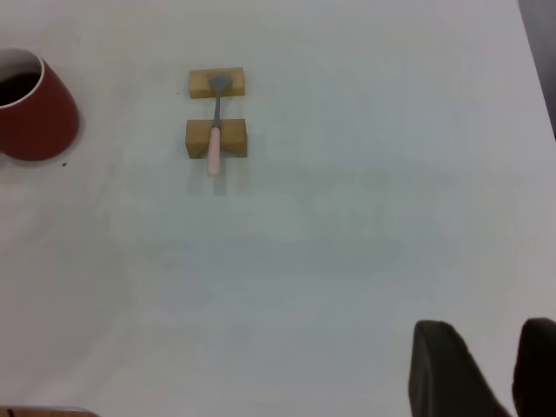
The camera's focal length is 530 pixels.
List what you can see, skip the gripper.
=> Red cup, small utensil, two tan blocks, pale tabletop
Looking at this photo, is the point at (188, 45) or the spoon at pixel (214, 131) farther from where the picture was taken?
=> the point at (188, 45)
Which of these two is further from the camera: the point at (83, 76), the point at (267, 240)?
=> the point at (83, 76)
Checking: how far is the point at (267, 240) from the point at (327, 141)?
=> 13.5cm
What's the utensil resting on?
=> Two tan blocks
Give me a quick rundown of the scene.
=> The view looks down on a pale, mostly empty surface. A dark red cup lies on its side at the upper left, and near it a small utensil with a pink end rests across two tan blocks. Black gripper fingers show at the bottom right.
